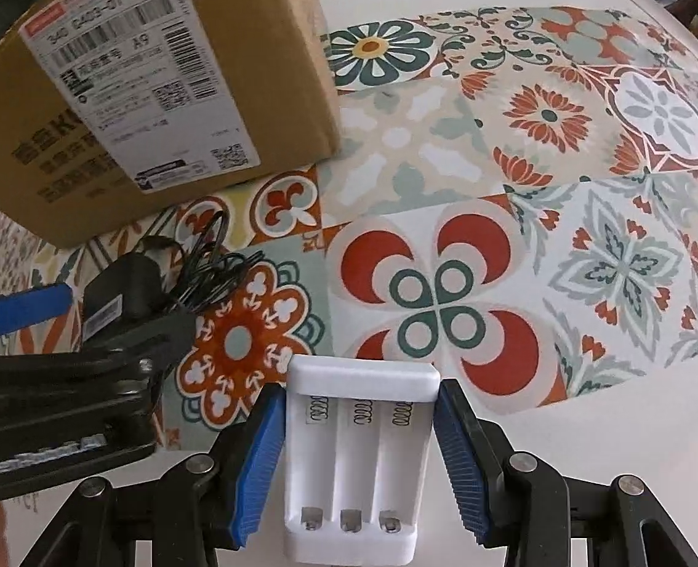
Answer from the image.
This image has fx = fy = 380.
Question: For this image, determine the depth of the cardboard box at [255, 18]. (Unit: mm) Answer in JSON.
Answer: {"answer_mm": 114}

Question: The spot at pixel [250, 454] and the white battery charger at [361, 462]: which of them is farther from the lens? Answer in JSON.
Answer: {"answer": "white battery charger at [361, 462]"}

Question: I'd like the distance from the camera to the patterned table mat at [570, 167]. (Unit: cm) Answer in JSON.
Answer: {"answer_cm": 16.7}

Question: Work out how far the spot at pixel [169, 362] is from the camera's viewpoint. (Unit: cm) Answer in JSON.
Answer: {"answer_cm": 12.3}

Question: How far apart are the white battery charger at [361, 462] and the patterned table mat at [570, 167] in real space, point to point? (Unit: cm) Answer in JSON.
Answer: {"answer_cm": 17.2}

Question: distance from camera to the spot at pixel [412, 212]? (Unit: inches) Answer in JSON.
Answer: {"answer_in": 7.0}

